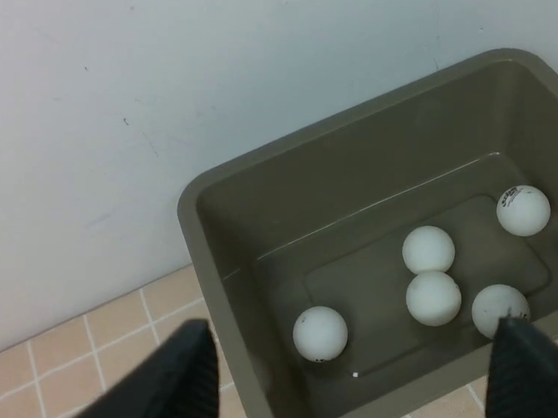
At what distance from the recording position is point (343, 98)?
509mm

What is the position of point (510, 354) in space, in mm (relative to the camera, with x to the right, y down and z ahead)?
(36, 23, 101)

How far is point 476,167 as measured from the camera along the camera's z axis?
1.885 feet

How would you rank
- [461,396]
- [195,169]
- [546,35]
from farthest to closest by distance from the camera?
[546,35] → [195,169] → [461,396]

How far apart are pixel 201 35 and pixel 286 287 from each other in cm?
21.9

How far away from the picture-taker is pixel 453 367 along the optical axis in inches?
15.16

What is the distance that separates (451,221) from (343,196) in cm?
9.2

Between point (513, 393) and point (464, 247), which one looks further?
point (464, 247)

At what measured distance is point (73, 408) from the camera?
52.3cm

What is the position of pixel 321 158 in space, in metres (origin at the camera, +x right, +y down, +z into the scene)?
(0.033, -0.039, 0.517)

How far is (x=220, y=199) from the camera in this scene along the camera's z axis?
0.507 m

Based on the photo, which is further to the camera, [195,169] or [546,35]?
[546,35]

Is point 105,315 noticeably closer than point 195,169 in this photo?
No

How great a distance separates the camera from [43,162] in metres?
0.445

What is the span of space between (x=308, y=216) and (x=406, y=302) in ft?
0.369

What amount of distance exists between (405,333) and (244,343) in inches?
5.45

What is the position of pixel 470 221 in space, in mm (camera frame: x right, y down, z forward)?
(159, 10, 545)

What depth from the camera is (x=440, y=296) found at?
477 mm

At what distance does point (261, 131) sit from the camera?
500 millimetres

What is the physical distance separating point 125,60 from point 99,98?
3.1cm

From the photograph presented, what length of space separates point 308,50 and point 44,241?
0.763ft

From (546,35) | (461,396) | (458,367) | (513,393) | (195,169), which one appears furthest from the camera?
(546,35)

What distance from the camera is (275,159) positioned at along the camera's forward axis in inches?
19.73
